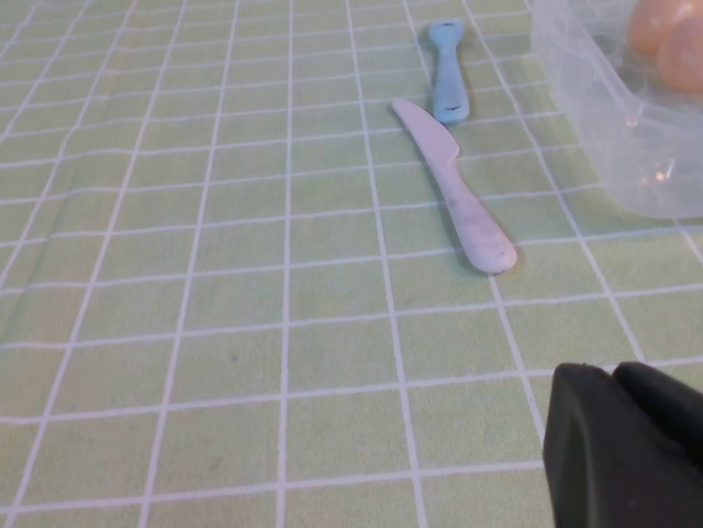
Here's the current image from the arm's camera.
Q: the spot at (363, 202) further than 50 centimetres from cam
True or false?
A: false
